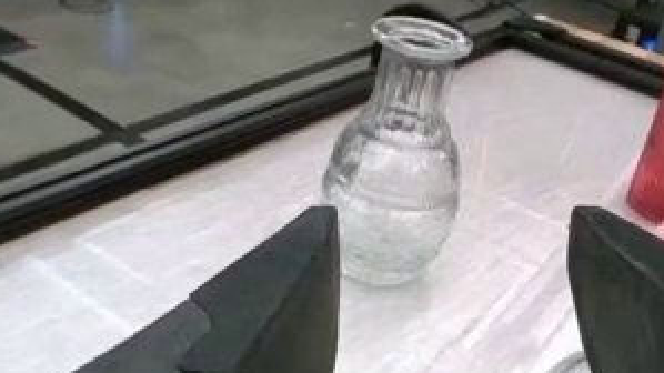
Q1. Find the real distance, not the image one, between the spot at pixel column 87, row 138 and the spot at pixel column 276, row 247. Report lengths in meters.
A1. My estimate is 2.189 metres.

Q2. What's the range from the camera to the spot at pixel column 220, row 265 (meters)?
A2. It's 0.384 metres away.

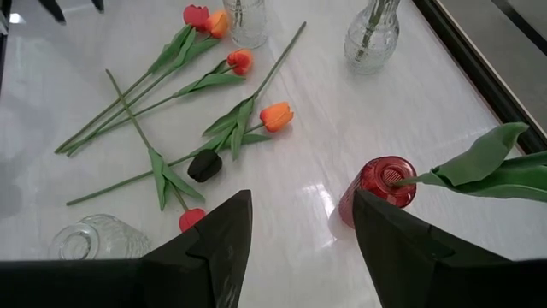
Q3. Find the real distance, not the image one, between the spot at pixel column 257, row 54 and the spot at pixel column 532, row 68. Report lengths in meters.
A3. My estimate is 1.761 metres.

Q4. What's the range from the camera to the spot at pixel column 339, row 214 (meters)?
A4. It's 0.346 metres away.

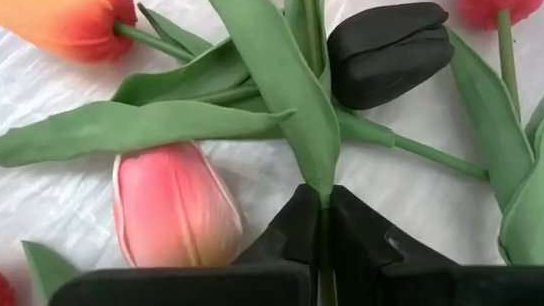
Q5. Find the real distance, not the image one, between the spot at pixel column 159, row 163 and the spot at pixel column 366, row 211. Report lengths in meters.
A5. My estimate is 0.057 metres.

Q6. What's the range from the camera to the spot at pixel column 380, row 70 (meters)?
A6. It's 0.104 metres away.

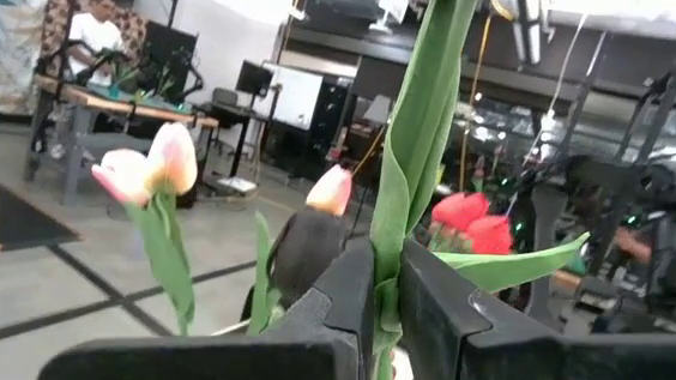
Q7. Find the real distance, not the image one, between the spot at pixel column 291, row 203 and the spot at pixel column 617, row 107. Report lengths in meters.
A7. My estimate is 3.910 metres.

Q8. What's the range from the camera to the spot at pixel column 38, row 272 (meters)?
A8. It's 2.067 metres away.

